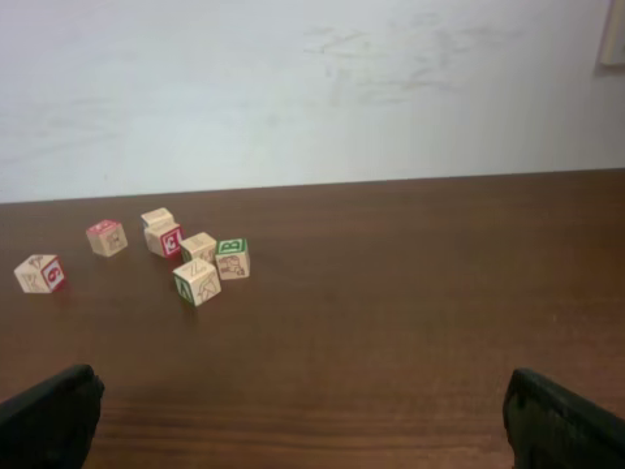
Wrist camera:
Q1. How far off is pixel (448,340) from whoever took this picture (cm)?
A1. The depth is 33.6 centimetres.

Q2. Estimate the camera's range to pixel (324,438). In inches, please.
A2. Looks like 10.6 inches.

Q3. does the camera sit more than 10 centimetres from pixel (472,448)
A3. Yes

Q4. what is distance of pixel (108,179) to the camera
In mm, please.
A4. Somewhere near 638 millimetres.

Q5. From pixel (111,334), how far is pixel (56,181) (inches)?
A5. Just about 15.3 inches.

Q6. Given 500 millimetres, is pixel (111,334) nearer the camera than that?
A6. Yes

